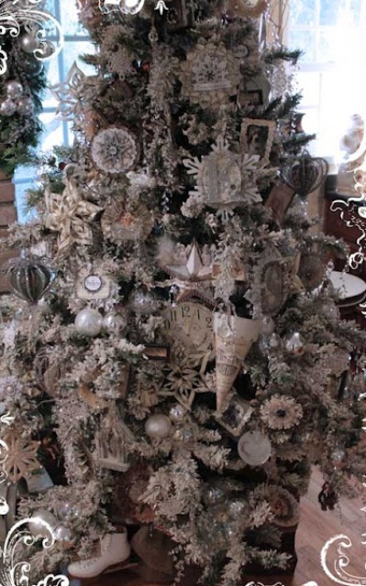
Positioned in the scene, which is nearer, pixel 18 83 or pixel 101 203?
pixel 101 203

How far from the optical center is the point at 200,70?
4.82 ft

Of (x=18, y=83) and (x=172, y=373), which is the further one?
(x=18, y=83)

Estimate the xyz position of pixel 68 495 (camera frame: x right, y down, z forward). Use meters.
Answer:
(-0.30, 0.53, 1.61)

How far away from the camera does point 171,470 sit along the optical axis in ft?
4.93

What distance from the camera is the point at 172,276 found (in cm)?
154

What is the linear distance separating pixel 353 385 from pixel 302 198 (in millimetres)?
530

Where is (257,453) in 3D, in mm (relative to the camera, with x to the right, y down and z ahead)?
(182, 394, 1519)

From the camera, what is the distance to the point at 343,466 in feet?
5.15

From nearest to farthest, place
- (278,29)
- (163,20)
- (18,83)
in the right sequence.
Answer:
(163,20) < (18,83) < (278,29)

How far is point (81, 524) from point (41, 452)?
0.31m

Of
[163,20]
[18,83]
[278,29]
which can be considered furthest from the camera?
[278,29]

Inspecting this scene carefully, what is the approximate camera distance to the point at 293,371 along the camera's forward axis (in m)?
1.52

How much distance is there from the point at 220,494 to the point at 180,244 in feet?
2.06

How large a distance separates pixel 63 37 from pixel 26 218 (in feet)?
2.53

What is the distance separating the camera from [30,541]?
1642 mm

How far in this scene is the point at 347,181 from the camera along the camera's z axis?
3221 mm

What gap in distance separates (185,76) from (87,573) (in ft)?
4.33

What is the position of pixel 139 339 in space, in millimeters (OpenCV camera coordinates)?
(-106, 114, 1525)

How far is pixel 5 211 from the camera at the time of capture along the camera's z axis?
249 cm

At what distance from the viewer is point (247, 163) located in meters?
1.48

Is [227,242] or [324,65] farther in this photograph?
[324,65]

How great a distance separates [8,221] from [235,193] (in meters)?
1.32
